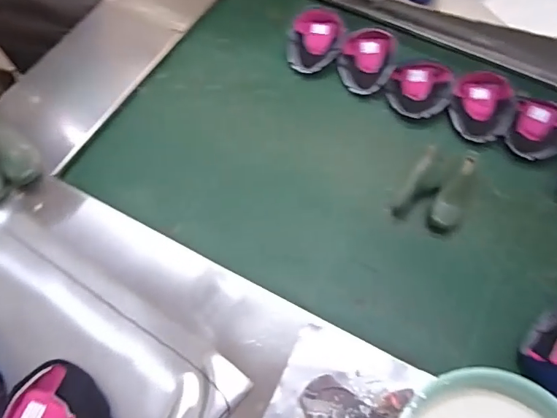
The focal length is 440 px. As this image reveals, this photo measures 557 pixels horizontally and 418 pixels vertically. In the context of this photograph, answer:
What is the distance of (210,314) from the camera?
31.85 inches

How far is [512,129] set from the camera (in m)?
0.975

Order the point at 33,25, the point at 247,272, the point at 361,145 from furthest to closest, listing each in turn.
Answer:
the point at 33,25
the point at 361,145
the point at 247,272

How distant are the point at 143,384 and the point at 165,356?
2.12 inches

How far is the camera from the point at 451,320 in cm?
85.2

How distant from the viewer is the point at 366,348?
2.550 feet

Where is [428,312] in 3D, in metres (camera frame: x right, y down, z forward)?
(0.301, 0.206, 0.861)

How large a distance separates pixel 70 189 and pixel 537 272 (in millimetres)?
992

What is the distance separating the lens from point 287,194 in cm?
93.3

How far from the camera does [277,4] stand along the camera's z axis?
45.14 inches

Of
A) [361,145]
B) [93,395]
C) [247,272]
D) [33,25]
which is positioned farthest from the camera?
[33,25]

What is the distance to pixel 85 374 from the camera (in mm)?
742

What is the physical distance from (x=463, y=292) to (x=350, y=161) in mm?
357

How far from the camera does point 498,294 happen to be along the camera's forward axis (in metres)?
0.845

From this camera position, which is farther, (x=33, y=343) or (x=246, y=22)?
(x=246, y=22)

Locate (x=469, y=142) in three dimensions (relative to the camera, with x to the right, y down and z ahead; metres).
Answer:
(0.443, -0.153, 0.994)

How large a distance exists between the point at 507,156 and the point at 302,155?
47.2 centimetres

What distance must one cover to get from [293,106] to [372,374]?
2.026 ft

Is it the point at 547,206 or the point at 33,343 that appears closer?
the point at 33,343

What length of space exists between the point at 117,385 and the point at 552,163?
974 millimetres

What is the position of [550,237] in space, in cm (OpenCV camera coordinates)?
(56.9, 5.9, 89.0)

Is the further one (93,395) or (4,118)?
(4,118)

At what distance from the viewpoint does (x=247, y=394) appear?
0.730 metres
